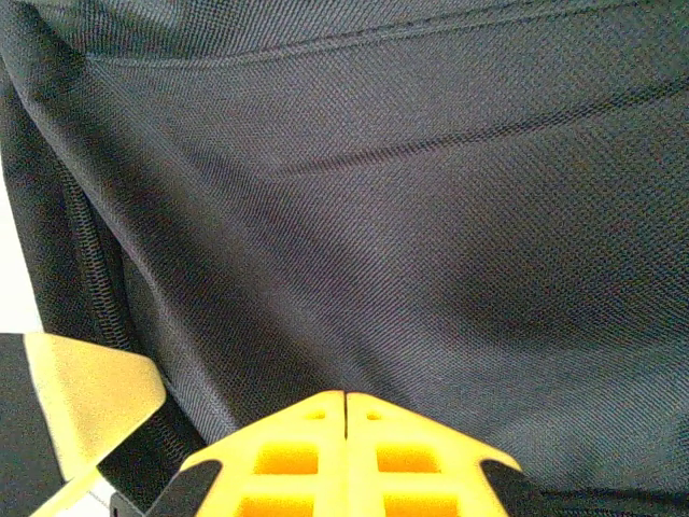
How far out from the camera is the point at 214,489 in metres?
0.057

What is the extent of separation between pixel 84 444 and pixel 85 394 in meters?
0.012

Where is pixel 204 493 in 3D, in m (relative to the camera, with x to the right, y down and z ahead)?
(-0.020, 0.032, 0.056)

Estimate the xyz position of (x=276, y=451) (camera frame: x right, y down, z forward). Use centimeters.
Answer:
(-1.2, 3.3, 7.1)

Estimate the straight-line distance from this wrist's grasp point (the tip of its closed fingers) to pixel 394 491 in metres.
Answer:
0.036

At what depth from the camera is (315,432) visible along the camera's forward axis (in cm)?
7.2

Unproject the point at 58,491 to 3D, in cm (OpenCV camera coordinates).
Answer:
(-6.5, 5.3, 9.3)

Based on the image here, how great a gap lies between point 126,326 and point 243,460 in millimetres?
100

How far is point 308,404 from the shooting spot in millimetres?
83

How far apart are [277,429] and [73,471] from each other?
59mm

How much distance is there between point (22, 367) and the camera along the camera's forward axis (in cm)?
9.9

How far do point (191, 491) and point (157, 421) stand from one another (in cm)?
9.6

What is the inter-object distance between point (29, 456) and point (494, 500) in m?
0.099

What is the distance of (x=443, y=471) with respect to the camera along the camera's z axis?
64 mm

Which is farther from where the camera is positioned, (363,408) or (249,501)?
(363,408)

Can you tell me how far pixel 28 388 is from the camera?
0.098m

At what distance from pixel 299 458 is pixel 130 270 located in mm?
102

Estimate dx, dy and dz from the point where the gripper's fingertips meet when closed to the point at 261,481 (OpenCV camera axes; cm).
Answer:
(-1.3, -0.3, -3.4)

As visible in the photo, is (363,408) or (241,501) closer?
(241,501)

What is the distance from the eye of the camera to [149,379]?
12.7cm

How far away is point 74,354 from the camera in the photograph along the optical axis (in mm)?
108

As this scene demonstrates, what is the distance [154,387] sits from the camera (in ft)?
0.418

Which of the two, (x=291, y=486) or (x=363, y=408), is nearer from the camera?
(x=291, y=486)
